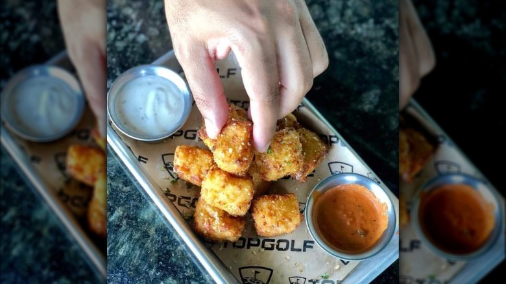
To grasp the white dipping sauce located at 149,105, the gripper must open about 5.2cm.
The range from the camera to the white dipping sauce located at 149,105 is 57.0cm.
